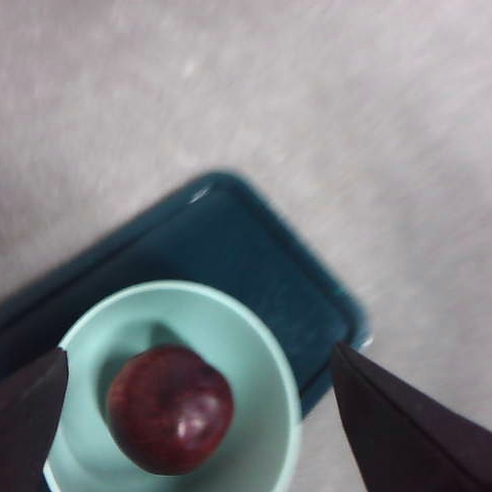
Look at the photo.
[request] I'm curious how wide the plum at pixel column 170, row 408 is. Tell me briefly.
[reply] Probably around 60 mm.
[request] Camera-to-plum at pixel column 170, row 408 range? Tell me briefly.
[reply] It's roughly 217 mm from the lens.
